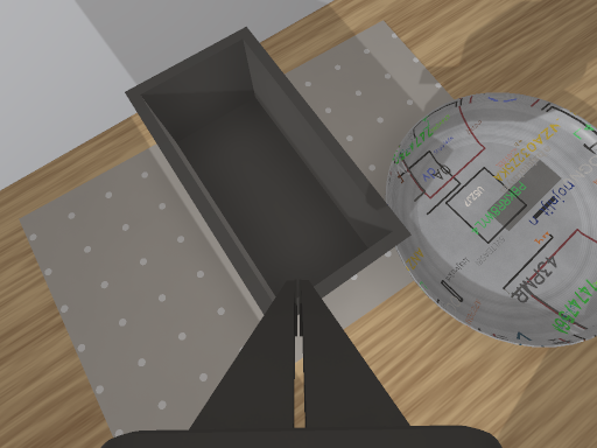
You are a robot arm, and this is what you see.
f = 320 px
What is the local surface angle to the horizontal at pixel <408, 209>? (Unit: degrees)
about 24°
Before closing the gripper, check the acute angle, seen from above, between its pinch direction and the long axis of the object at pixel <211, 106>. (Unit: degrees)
about 57°
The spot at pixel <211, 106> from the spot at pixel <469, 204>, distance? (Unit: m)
about 0.247 m
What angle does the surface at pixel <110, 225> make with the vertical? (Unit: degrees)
about 90°
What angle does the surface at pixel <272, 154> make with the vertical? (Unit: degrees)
about 90°
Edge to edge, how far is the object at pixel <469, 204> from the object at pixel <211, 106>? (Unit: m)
about 0.004 m
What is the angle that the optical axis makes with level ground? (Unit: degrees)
about 75°
